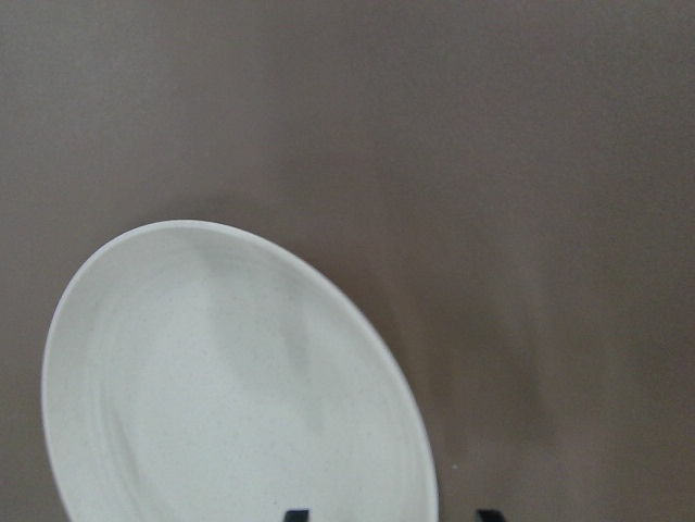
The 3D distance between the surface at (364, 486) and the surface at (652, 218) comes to 149 millimeters.
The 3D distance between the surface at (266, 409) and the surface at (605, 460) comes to 136 millimeters.
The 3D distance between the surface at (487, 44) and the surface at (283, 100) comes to 83 millimeters.
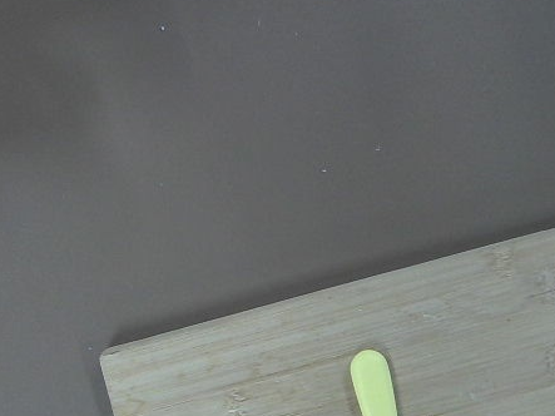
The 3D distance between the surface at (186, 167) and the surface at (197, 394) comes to 137 millimeters.
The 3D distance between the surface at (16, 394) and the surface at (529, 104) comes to 364 millimeters.
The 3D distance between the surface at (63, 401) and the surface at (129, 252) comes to 100 millimeters.
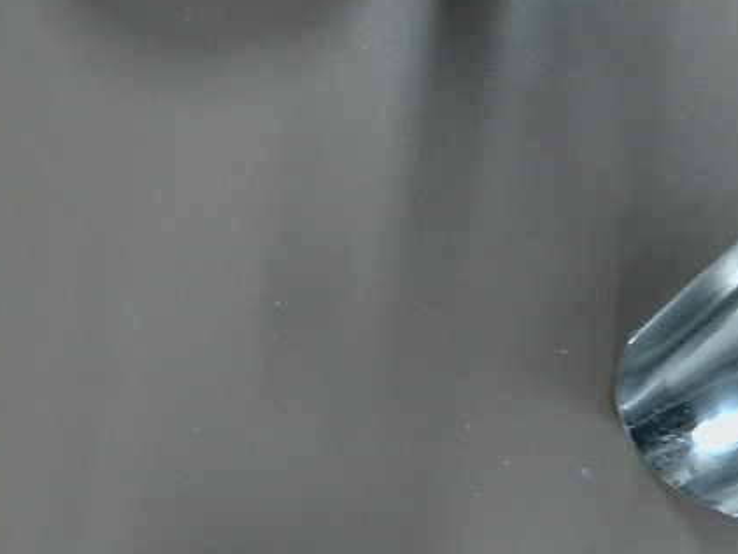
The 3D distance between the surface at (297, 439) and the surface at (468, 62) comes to 154 millimeters.
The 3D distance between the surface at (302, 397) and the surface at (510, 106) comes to 132 millimeters.
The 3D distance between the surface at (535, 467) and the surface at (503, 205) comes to 95 millimeters.
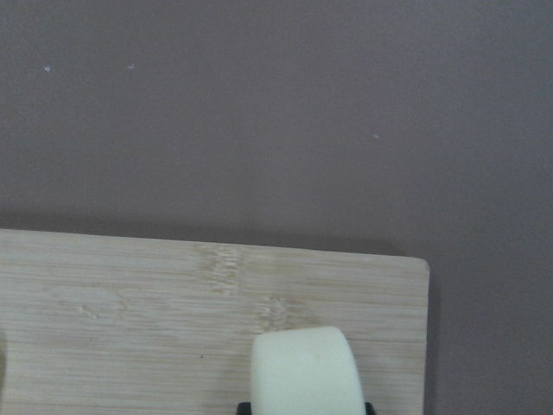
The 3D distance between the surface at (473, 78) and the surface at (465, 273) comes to 93 millimeters.
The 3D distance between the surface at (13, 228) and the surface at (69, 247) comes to 35 millimeters.
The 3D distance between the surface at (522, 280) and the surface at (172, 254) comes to 159 millimeters.
